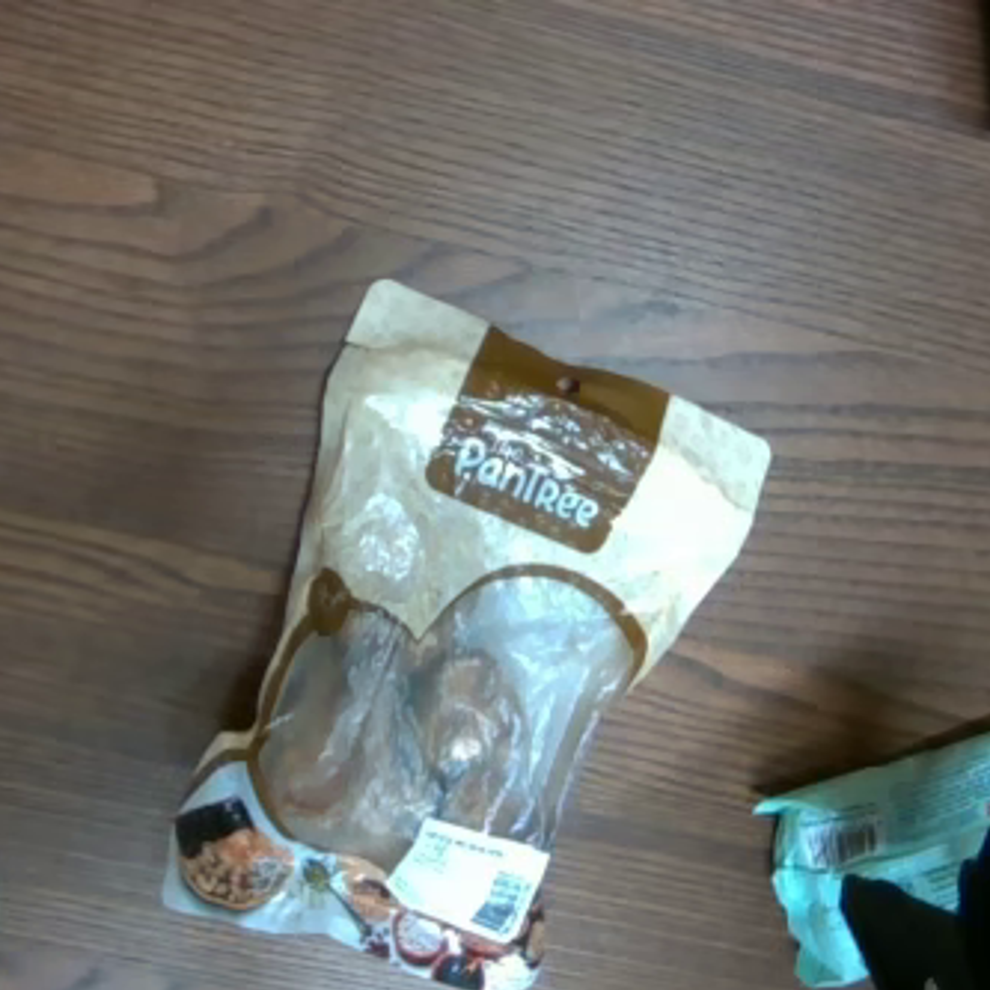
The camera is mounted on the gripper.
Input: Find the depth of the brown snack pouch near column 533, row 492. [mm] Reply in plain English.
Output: Roughly 333 millimeters.
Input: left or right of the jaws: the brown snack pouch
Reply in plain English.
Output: For the brown snack pouch, it's right.
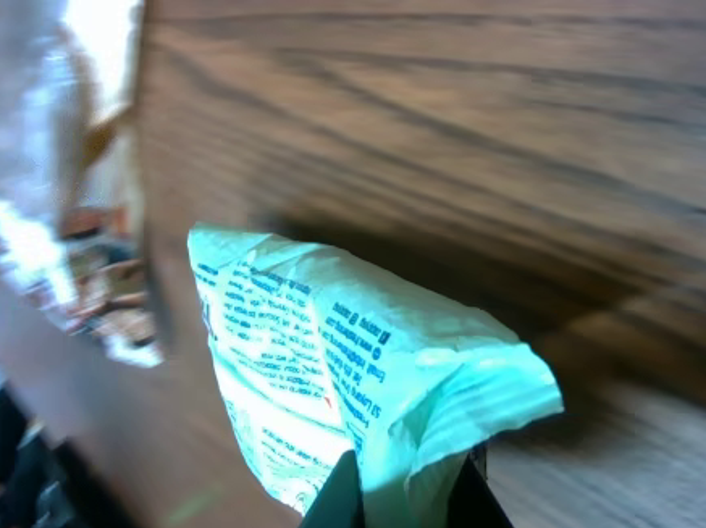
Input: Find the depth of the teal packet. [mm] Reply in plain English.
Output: Roughly 88 millimeters.
